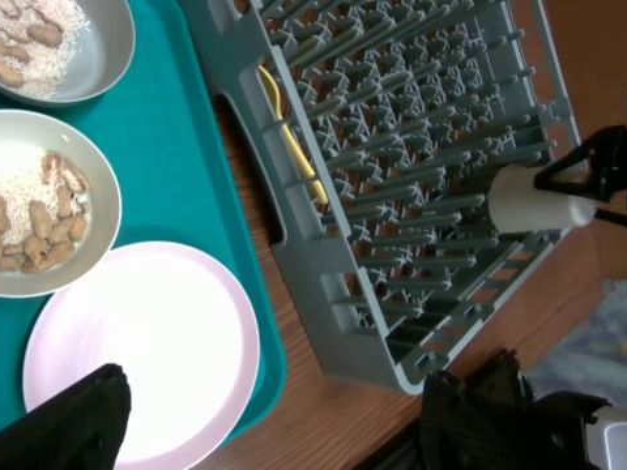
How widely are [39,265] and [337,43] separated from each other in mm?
359

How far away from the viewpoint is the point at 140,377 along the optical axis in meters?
0.331

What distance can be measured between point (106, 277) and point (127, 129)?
12.4 centimetres

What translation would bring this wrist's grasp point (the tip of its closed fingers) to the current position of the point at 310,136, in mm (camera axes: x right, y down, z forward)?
(6, -111, 239)

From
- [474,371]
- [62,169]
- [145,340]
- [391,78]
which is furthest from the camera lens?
[474,371]

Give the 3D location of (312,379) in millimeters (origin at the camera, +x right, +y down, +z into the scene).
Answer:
(-1, 151, 445)

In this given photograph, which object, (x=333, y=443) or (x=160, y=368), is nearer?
(x=160, y=368)

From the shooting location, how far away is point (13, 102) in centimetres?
29.0

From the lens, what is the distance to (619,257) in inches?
34.82

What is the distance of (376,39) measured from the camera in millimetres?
510

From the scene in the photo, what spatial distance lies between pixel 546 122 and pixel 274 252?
1.599 ft

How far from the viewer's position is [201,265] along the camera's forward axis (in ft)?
1.171

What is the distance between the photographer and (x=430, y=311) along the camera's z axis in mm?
508

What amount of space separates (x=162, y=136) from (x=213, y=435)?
261 mm

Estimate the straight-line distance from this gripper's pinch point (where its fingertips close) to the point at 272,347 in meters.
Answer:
0.316

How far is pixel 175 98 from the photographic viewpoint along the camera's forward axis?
370 mm

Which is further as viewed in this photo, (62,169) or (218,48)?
(218,48)

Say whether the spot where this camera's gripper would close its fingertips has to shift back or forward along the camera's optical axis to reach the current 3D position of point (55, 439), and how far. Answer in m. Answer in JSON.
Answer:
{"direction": "back", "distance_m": 0.032}

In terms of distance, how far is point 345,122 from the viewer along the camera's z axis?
47.3cm

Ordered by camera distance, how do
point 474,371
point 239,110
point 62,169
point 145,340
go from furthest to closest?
1. point 474,371
2. point 239,110
3. point 145,340
4. point 62,169

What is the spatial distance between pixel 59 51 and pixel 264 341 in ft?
0.975

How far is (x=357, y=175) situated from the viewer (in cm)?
49.4

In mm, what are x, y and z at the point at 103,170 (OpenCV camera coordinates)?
(-147, -45, 286)

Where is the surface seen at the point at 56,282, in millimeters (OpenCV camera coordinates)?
(-175, 33, 274)

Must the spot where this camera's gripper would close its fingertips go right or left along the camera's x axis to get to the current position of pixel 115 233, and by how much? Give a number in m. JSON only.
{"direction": "left", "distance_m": 0.130}

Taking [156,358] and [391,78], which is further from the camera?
[391,78]

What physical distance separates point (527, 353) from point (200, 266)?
57.6 cm
